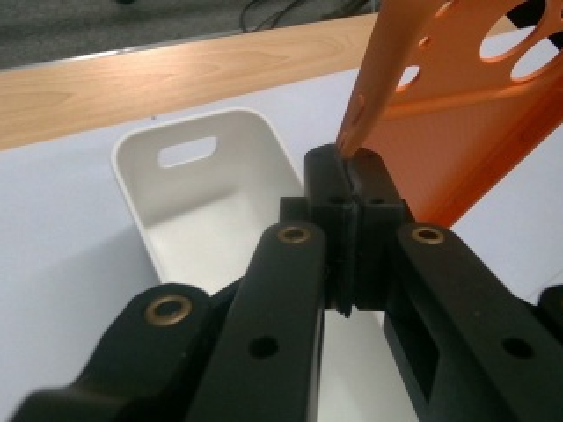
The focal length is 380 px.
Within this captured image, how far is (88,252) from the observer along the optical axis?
0.28 metres

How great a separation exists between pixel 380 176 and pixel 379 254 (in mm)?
22

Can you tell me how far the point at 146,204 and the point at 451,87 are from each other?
0.23 metres

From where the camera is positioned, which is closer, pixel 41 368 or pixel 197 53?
pixel 41 368

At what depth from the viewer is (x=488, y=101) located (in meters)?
0.13

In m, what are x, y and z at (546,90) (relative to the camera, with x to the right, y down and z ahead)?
(0.098, -0.045, 0.132)

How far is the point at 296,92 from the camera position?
39.3 centimetres

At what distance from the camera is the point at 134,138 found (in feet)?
0.74

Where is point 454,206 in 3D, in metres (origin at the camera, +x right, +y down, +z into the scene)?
(0.087, -0.002, 0.186)

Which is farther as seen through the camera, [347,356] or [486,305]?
[347,356]

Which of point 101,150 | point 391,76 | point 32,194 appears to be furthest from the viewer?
point 101,150

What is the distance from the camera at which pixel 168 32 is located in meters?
1.32

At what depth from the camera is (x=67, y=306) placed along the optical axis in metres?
0.26

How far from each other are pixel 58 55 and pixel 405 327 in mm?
1386

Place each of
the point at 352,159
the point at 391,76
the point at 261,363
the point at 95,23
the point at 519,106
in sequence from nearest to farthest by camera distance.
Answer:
the point at 261,363, the point at 391,76, the point at 352,159, the point at 519,106, the point at 95,23

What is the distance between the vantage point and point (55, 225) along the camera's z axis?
283 millimetres

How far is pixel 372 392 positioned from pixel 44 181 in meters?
0.28

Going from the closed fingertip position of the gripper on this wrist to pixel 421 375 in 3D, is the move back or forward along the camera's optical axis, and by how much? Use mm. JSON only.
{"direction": "back", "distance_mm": 37}

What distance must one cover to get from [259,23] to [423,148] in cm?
146.3

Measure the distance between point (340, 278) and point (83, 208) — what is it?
0.848 ft

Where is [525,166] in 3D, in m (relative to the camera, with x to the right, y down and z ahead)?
(0.282, -0.052, 0.417)

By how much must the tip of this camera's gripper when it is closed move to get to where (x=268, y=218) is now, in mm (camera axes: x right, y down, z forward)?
(-24, 11, 210)

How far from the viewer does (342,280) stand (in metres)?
0.09

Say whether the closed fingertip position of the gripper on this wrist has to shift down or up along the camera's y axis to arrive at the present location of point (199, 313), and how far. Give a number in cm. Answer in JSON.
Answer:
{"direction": "down", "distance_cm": 2.1}

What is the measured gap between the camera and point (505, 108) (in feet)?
0.44

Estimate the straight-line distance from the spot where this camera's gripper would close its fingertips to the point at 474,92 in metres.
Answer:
0.06

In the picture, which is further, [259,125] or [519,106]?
[259,125]
